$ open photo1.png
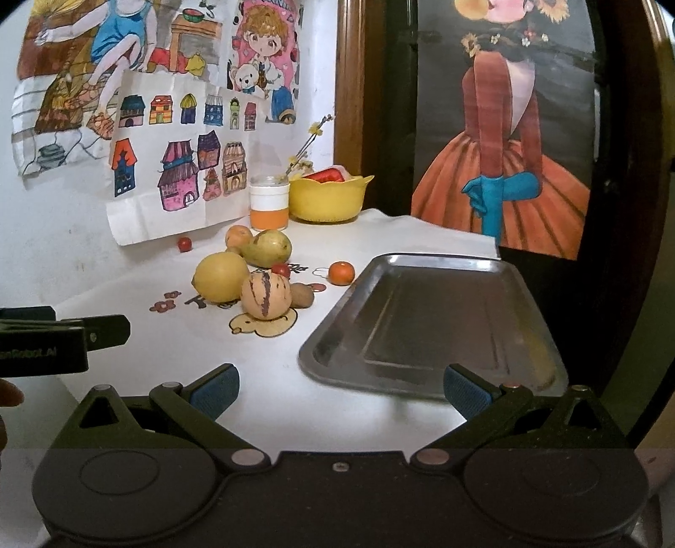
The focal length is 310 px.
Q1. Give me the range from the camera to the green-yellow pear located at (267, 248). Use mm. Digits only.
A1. 404

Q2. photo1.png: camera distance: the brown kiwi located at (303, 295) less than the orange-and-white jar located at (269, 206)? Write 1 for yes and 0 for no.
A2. 1

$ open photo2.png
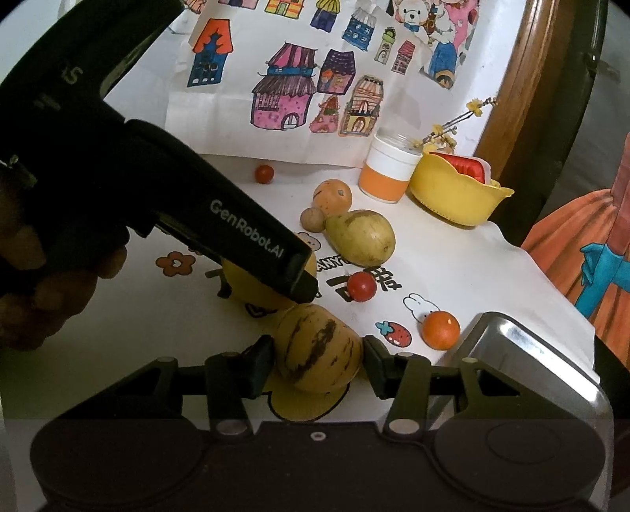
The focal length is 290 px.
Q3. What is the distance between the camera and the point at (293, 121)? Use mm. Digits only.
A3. 331

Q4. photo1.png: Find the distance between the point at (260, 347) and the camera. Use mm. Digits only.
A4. 259

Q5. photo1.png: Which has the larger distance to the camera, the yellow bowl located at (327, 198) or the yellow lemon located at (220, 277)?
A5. yellow bowl

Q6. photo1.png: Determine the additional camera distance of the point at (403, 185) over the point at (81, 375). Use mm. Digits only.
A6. 765

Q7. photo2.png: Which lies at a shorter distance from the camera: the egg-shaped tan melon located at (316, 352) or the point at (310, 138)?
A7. egg-shaped tan melon located at (316, 352)

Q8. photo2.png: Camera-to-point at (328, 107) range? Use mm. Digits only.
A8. 341

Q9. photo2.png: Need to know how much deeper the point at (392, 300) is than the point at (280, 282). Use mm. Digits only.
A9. 158

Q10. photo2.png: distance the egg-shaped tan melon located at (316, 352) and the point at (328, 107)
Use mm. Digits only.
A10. 330

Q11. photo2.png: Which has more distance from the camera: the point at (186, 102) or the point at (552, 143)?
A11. point at (552, 143)

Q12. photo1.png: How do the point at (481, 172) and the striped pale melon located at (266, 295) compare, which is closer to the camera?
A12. striped pale melon located at (266, 295)

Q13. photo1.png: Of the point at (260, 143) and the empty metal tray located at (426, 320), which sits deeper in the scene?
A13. point at (260, 143)

